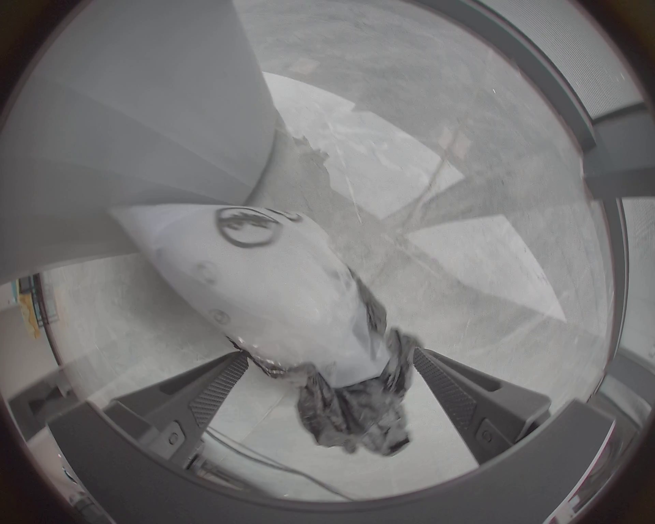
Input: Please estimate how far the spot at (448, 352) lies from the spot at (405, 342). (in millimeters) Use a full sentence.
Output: The vector from the spot at (448, 352) to the spot at (405, 342) has a length of 51 millimeters.
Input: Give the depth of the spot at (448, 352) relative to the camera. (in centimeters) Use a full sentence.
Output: The camera is separated from the spot at (448, 352) by 14.2 centimeters.
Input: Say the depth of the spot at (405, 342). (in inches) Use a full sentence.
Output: In this image, the depth of the spot at (405, 342) is roughly 5.7 inches.
